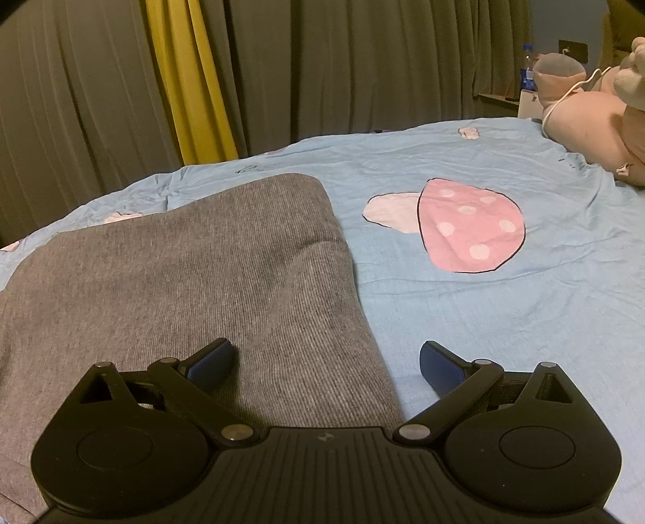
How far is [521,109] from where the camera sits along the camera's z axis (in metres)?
0.680

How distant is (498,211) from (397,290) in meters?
0.131

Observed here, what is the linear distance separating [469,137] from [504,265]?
30.2 cm

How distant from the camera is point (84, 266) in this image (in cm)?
18.0

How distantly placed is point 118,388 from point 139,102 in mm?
1159

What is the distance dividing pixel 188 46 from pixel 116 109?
0.360m

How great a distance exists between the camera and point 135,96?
0.768 m

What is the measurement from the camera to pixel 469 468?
4.3 cm

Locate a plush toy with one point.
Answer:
(589, 117)

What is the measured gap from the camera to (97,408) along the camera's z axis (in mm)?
52

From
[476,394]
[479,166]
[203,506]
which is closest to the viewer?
[203,506]

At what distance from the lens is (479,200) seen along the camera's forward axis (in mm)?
235

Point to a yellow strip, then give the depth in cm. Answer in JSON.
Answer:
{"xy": [190, 89], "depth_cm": 79.1}

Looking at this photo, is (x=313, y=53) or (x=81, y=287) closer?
(x=81, y=287)

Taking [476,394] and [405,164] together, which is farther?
[405,164]

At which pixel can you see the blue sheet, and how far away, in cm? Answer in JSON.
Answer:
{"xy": [504, 323], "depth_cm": 14.7}

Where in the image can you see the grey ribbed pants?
(194, 282)

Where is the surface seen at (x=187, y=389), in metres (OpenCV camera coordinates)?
(-0.038, 0.031, 0.071)

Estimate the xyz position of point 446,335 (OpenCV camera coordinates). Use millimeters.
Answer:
(64, 32, 148)

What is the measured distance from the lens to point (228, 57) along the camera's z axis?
2.578 ft

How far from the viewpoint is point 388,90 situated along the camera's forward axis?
956 mm
